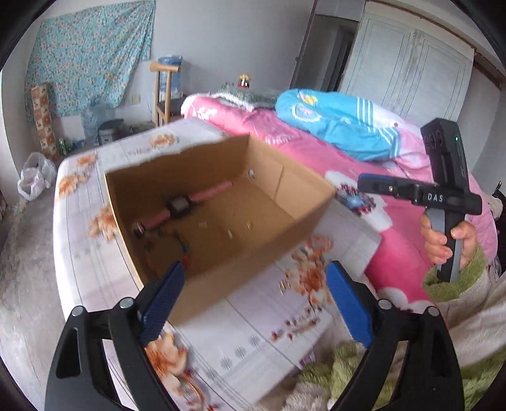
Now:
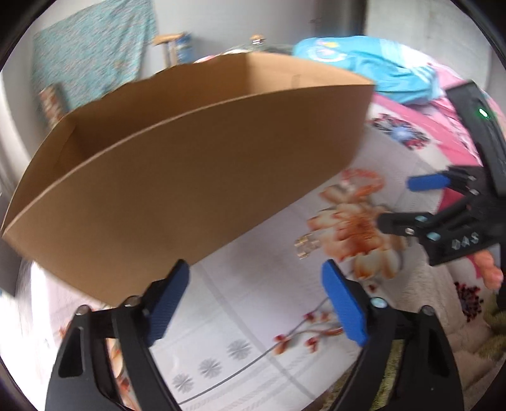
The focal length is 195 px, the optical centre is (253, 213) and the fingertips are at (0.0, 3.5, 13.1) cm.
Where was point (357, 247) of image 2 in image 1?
[311, 287]
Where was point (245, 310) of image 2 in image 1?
[255, 321]
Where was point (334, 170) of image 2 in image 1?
[302, 240]
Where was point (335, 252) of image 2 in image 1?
[299, 290]
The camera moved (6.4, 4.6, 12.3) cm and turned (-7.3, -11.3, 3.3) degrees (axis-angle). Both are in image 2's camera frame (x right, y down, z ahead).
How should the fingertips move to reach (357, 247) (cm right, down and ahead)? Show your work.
Same point in image 1: (311, 287)
Lens distortion: too large to triangulate
Depth by eye ≈ 15.3 cm
Right of the camera ≈ 9.2 cm
Down from the camera ≈ 3.1 cm
From the fingertips = (right, down, depth) - fingertips = (9.2, 3.1, 15.3) - (0.0, 3.5, 13.1) = (9.2, -0.4, 2.2) cm
Between the fingers? no
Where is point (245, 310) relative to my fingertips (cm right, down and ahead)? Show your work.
Same point in image 1: (255, 321)
Lens distortion: large, but it has little effect on this depth
Corrected for the turn = (255, 321) rotated by (7.3, 11.3, -3.3) degrees = (298, 291)
Parallax in x = 298 - 245 = 53 px
Pixels from centre = 298 - 253 = 45 px
Depth = (focal length * move right - pixels from centre * move ahead) / parallax = (195 * 6.4 - 45 * 12.3) / 53 = (1248 - 553.5) / 53 = 694.5 / 53 = 13.1 cm
Right of the camera ≈ -0.6 cm
Down from the camera ≈ 7.2 cm
From the fingertips = (right, down, depth) - fingertips = (-0.6, 7.2, 13.1) - (0.0, 3.5, 13.1) = (-0.6, 3.7, 0.0) cm
Between the fingers? no
